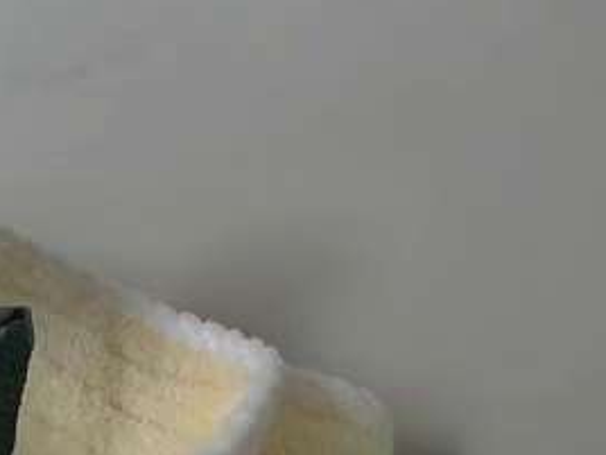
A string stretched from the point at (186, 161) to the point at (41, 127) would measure 2.2 inches.
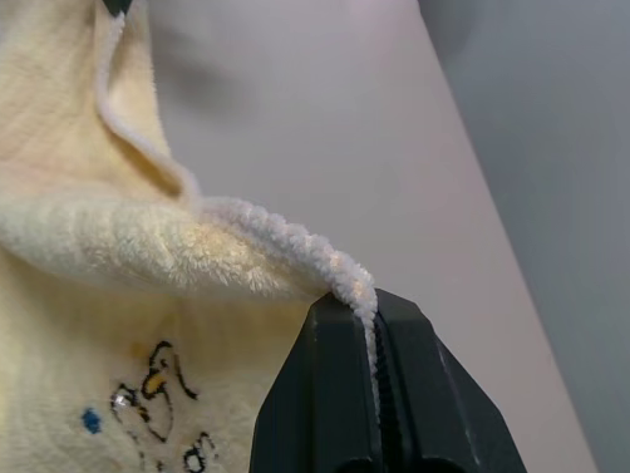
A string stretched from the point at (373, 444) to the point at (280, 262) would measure 1.5 inches.
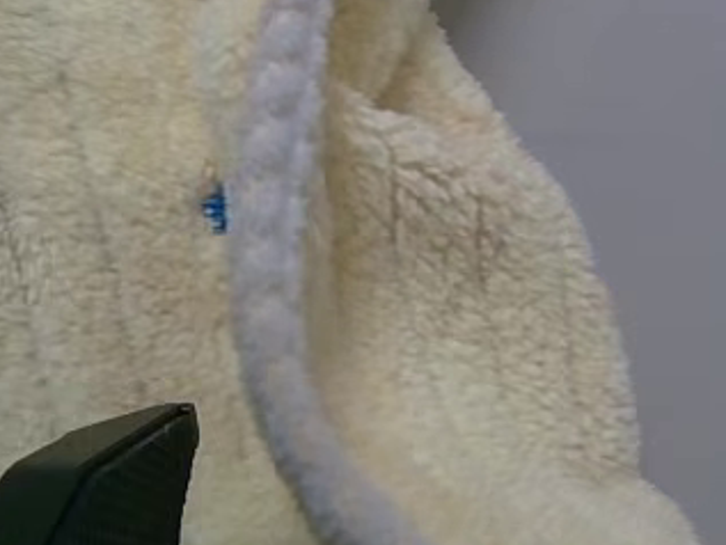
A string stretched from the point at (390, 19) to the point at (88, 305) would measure 2.5 inches.
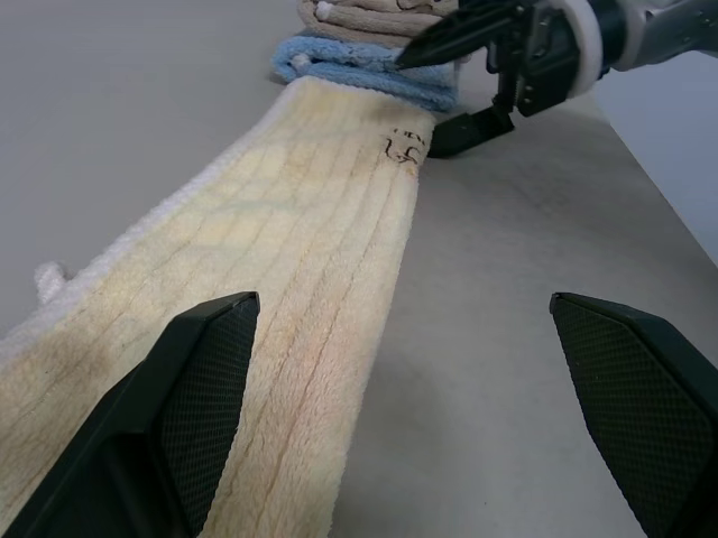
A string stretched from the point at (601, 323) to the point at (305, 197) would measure 6.8 inches.
